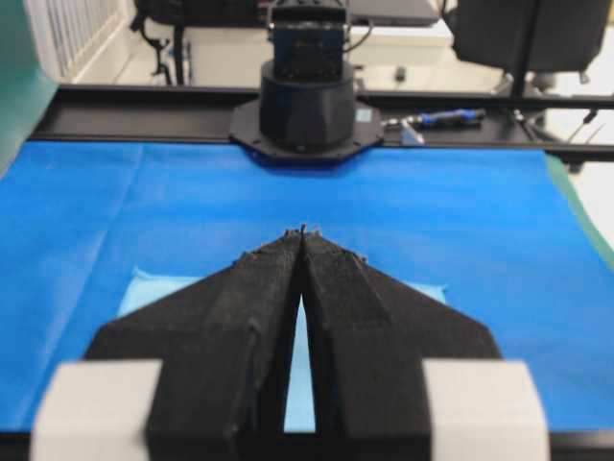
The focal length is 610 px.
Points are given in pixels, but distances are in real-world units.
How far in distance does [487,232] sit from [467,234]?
0.024 m

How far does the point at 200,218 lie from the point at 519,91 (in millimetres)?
647

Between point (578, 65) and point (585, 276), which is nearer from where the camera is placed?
point (585, 276)

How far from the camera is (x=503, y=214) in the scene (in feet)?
2.280

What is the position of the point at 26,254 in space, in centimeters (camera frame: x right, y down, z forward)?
(-27.5, 2.8, 62.1)

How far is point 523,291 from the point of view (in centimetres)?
57.8

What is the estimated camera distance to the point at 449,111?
0.952m

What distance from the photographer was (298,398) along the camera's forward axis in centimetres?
44.4

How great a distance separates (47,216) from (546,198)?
1.900 feet

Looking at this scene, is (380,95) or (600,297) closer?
(600,297)

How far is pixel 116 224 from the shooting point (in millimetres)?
672

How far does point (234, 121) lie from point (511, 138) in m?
0.399

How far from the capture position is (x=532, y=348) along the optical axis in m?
0.513

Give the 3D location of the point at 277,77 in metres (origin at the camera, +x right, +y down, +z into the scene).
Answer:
(-0.023, -0.186, 0.761)

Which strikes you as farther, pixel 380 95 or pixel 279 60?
pixel 380 95

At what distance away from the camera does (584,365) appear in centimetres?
49.5

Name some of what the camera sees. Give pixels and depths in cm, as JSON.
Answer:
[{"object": "towel", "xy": [154, 288], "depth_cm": 57.6}]

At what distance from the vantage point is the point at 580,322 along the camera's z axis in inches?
21.26
